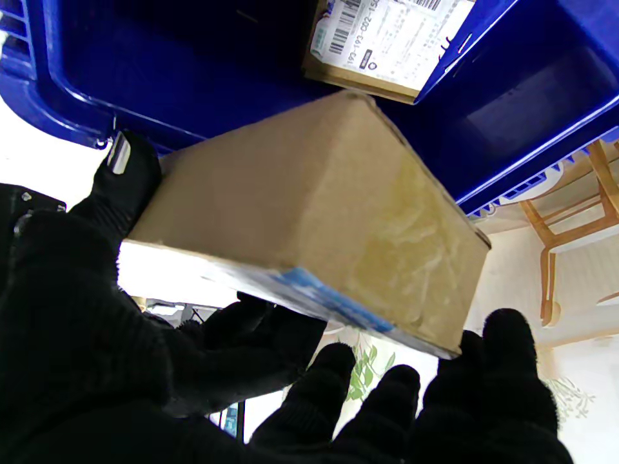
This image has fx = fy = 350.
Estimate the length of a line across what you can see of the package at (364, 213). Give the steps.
Real span: about 13.3 cm
Opposite edges: (173, 154), (486, 252)
Span in the image = sqrt((486 - 173)^2 + (252 - 154)^2) = 328 px
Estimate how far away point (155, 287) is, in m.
0.794
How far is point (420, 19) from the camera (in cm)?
24.5
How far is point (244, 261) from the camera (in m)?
0.084
